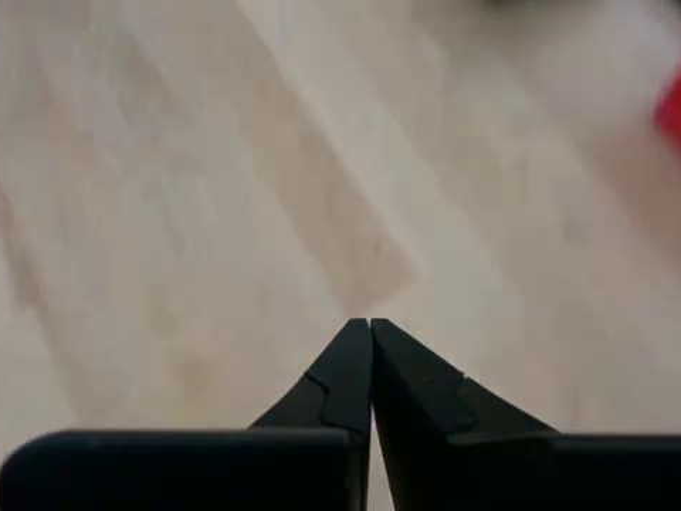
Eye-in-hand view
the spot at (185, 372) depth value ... 236 mm
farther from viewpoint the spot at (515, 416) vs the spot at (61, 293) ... the spot at (61, 293)
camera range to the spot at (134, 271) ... 252 mm
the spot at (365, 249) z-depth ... 267 mm
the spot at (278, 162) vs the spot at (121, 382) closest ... the spot at (121, 382)
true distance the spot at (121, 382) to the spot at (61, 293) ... 61 mm
